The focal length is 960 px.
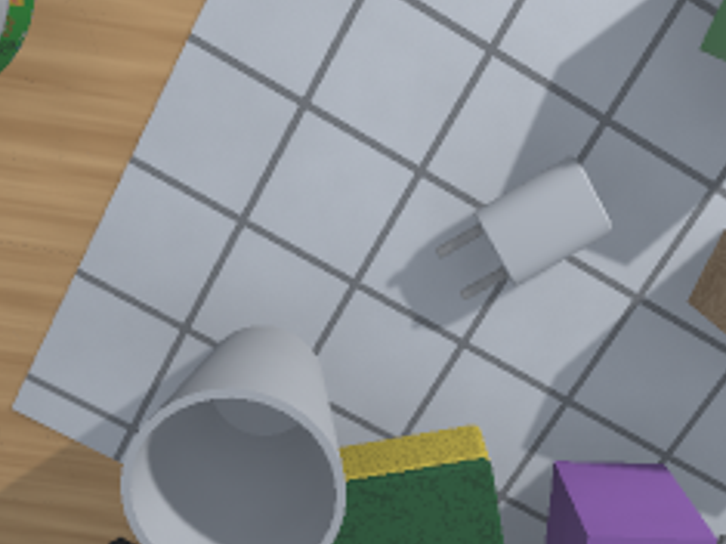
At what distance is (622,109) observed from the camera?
363mm

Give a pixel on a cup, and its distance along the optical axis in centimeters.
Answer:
(239, 468), 36.2 centimeters

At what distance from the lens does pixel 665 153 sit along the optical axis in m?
0.367

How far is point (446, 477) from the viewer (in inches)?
13.97

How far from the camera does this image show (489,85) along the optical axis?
14.22 inches

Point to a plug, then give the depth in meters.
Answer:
[536, 224], 0.352 meters
